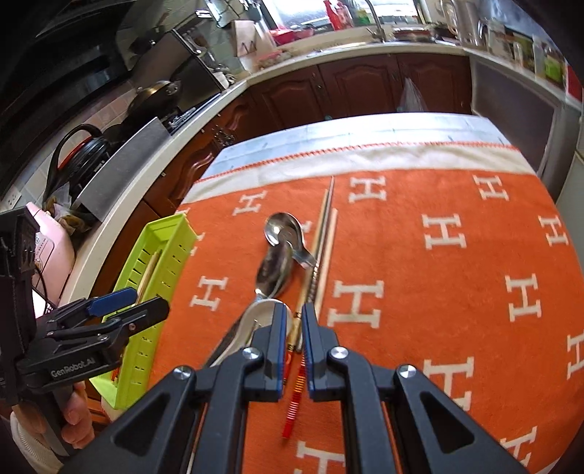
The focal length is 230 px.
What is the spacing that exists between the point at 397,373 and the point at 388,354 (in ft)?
0.347

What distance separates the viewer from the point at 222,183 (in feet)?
1.336

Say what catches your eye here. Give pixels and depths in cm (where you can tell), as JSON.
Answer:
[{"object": "steel panel", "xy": [124, 167], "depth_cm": 41.1}, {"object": "pink rice cooker", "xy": [51, 248]}, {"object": "cloth", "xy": [475, 255], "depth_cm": 16.4}]

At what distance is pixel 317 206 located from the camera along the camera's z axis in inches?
10.86

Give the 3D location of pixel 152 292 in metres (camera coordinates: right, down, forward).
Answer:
(-0.179, 0.053, 0.242)

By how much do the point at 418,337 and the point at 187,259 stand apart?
1.024 ft

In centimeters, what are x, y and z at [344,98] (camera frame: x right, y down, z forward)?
(24.6, -72.3, 85.9)

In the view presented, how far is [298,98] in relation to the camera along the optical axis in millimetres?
899

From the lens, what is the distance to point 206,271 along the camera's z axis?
0.923 ft

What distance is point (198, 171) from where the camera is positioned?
0.629 m

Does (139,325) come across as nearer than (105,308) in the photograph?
Yes

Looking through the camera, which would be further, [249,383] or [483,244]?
[483,244]

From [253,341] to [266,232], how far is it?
187 millimetres

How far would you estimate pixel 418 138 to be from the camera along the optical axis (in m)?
0.296

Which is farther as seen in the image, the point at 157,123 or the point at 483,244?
the point at 157,123

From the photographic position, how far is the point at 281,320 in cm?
10.3

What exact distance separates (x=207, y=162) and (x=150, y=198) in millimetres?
269

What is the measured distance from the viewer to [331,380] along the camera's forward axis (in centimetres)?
6.9
